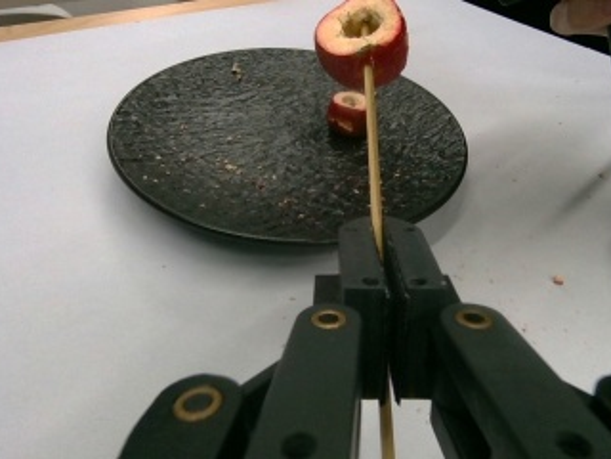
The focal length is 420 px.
the spot at pixel (335, 339) vs the spot at pixel (113, 396) farther: spot at pixel (113, 396)
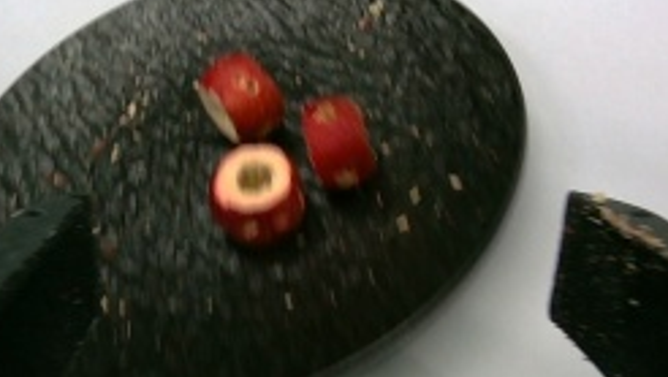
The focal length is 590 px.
the spot at pixel (392, 351) vs the spot at pixel (93, 66) farther: spot at pixel (93, 66)
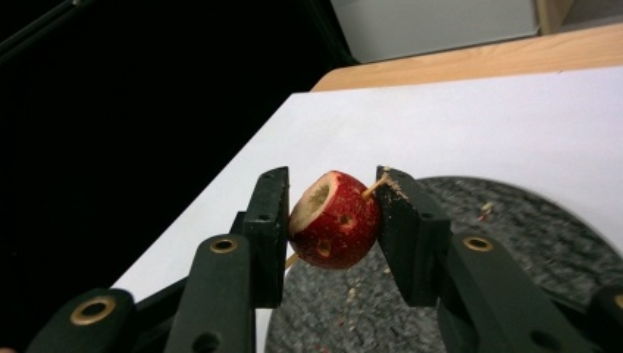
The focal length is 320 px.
the spot at pixel (456, 27) vs the spot at pixel (68, 15) farther: spot at pixel (456, 27)
